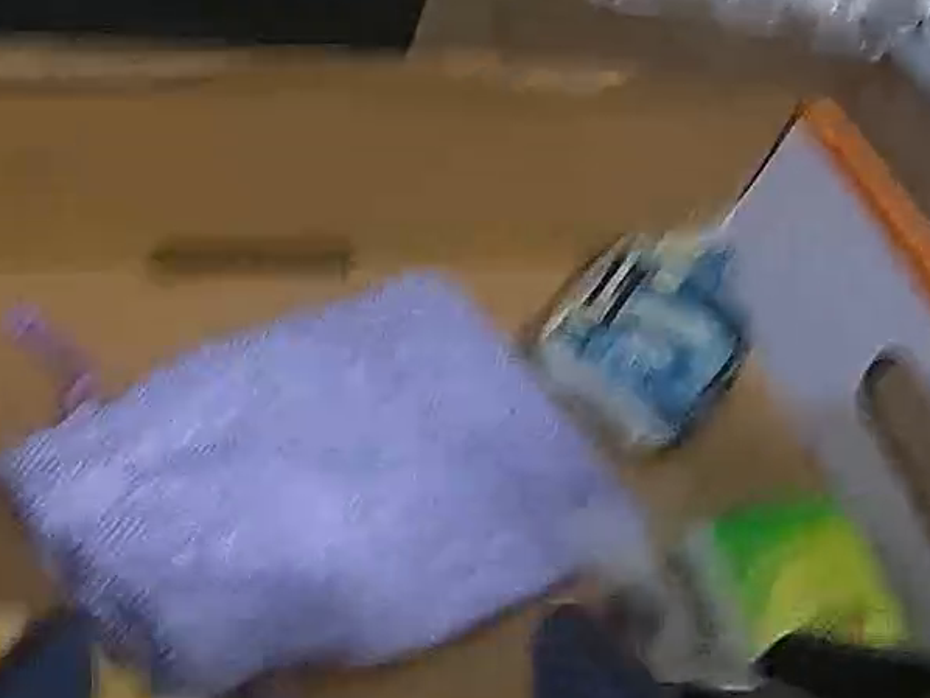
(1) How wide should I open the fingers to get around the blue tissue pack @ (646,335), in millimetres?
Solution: 56
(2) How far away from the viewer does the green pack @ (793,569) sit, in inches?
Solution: 10.6
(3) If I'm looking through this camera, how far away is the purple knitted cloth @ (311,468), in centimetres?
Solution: 26.5
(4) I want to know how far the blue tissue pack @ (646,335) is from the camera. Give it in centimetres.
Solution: 32.2
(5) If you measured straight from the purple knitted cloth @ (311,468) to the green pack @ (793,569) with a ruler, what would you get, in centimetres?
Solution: 12.2
